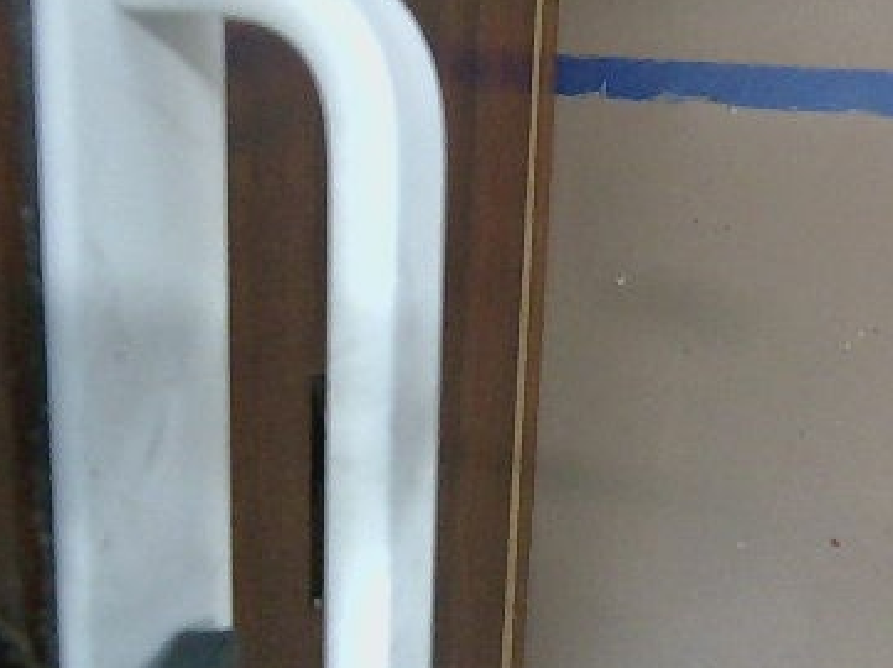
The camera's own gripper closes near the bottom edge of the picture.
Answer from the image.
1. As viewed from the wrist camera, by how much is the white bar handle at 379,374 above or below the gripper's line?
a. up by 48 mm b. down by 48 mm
a.
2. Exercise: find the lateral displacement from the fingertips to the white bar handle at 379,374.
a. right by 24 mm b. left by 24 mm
b.
